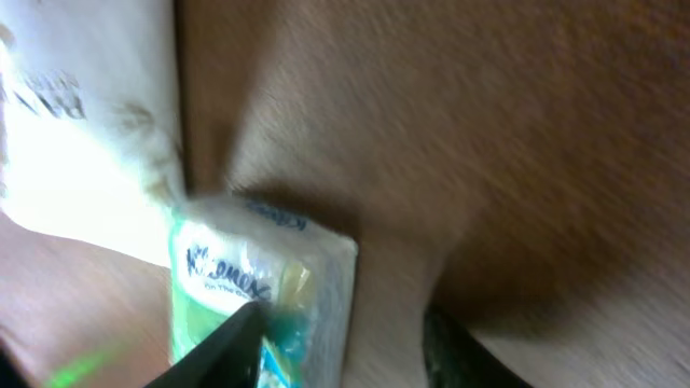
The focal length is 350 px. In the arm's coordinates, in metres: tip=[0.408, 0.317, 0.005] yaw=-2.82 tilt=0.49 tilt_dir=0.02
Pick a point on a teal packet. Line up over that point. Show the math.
Teal packet: at (252, 253)
Where the gripper would land: (341, 321)
Offset right in the picture ≈ -0.018 m
Offset up in the picture ≈ 0.022 m
Picture right, in the arm's axes = (cos(yaw), sin(yaw)) = (cos(-2.82), sin(-2.82)) = (-0.949, -0.316)
Picture up, in the arm's axes = (-sin(yaw), cos(yaw)) = (0.316, -0.949)
Move = offset right · picture right + offset up · picture up = -0.018 · (-0.949, -0.316) + 0.022 · (0.316, -0.949) = (0.024, -0.015) m
New position = tip + move = (0.408, 0.317) + (0.024, -0.015) = (0.432, 0.302) m
Distance to move = √(0.024² + (-0.015)²) = 0.028 m
Already lined up (within 0.02 m)? 0.028 ≥ 0.02, so no
